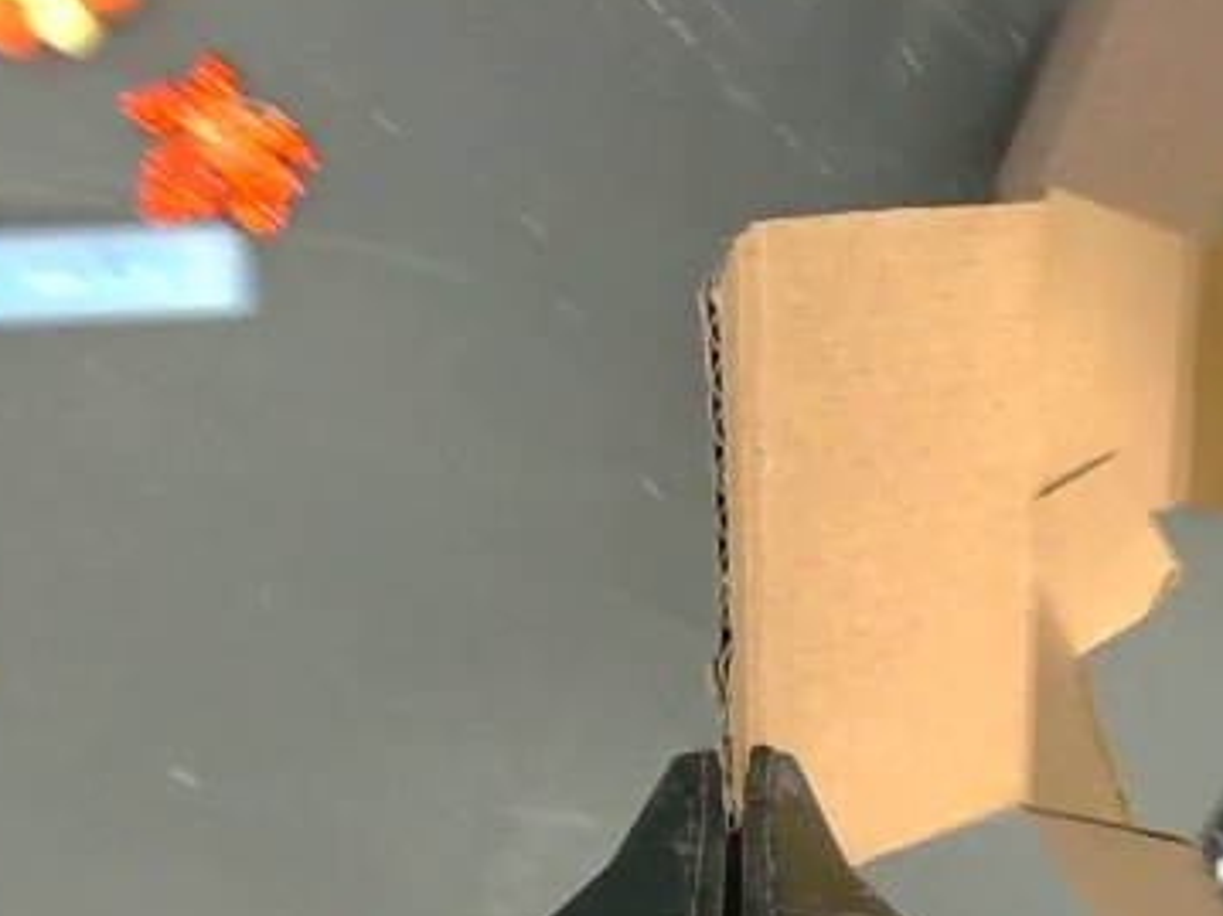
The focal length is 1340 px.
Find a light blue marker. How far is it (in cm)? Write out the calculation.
Location: (124, 270)
Endpoints: (22, 232), (26, 323)
Size in pixels = √((26 − 22)² + (323 − 232)²) = 91 px
Physical size ≈ 2.4 cm
Distance = focal length × physical size ÷ size in pixels = 1340 × 2.4 ÷ 91 = 35.3 cm
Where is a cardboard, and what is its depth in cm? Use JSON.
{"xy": [965, 396], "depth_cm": 16.6}
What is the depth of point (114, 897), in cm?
41.3
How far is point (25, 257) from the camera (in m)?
0.35
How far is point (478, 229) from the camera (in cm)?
36.2
